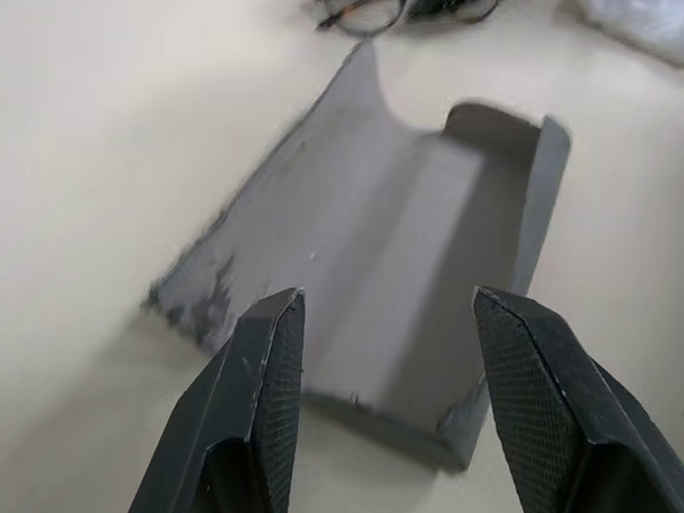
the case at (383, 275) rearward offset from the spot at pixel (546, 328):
0.109m
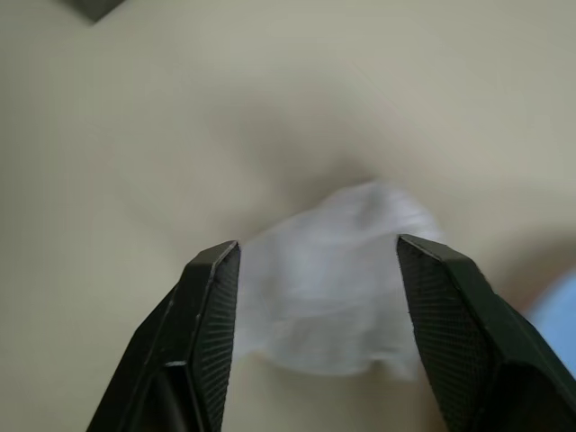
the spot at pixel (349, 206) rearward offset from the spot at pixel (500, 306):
0.087m
